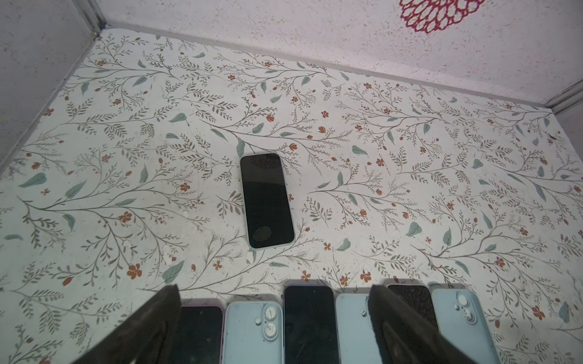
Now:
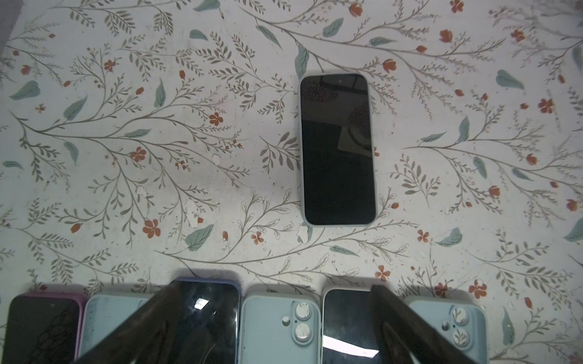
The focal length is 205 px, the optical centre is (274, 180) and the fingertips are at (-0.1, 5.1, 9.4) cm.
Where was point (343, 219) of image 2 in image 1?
[275, 241]
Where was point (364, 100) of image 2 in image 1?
[279, 167]
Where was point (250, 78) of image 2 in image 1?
[208, 159]
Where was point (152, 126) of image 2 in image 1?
[137, 196]
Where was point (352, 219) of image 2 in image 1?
[281, 241]
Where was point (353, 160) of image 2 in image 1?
[277, 203]
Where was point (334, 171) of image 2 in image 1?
[266, 211]
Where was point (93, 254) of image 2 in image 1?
[82, 301]
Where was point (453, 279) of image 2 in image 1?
[350, 272]
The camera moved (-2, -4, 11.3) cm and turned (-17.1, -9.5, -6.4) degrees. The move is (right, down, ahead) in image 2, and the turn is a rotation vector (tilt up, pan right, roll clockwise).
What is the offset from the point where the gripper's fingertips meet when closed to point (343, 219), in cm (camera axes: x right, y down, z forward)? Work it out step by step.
In image 1: (275, 241)
Lens distortion: small
Corrected for the turn = (275, 241) rotated by (17.1, 9.5, 6.4) degrees = (305, 180)
Shift in y = 180 - 219 = -39 px
Pixels from centre = 180 - 180 = 0 px
Depth = (focal length * move down - pixels from centre * move ahead) / shift = (205 * (-4) - 0 * 11.3) / (-39) = (-820 - 0) / (-39) = -820 / (-39) = 21.0 cm
Right of the camera: about 7.1 cm
Down from the camera: about 3.8 cm
Offset = (right, down, depth) - fingertips = (7.1, 3.8, 21.0) - (-0.1, 5.1, 9.4) = (7.2, -1.3, 11.6) cm
Between the fingers? no
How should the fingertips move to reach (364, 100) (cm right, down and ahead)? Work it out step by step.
In image 1: (279, 167)
Lens distortion: small
Corrected for the turn = (279, 167) rotated by (17.1, 9.5, 6.4) degrees = (320, 104)
Shift in x = 320 - 364 = -44 px
Pixels from centre = 320 - 274 = 46 px
Depth = (focal length * move right - pixels from centre * move ahead) / shift = (205 * (-2) - 46 * 11.3) / (-44) = (-410 - 519.8) / (-44) = -929.8 / (-44) = 21.1 cm
Right of the camera: about 9.3 cm
Down from the camera: about -7.7 cm
Offset = (right, down, depth) - fingertips = (9.3, -7.7, 21.1) - (-0.1, 5.1, 9.4) = (9.4, -12.8, 11.7) cm
Between the fingers? no
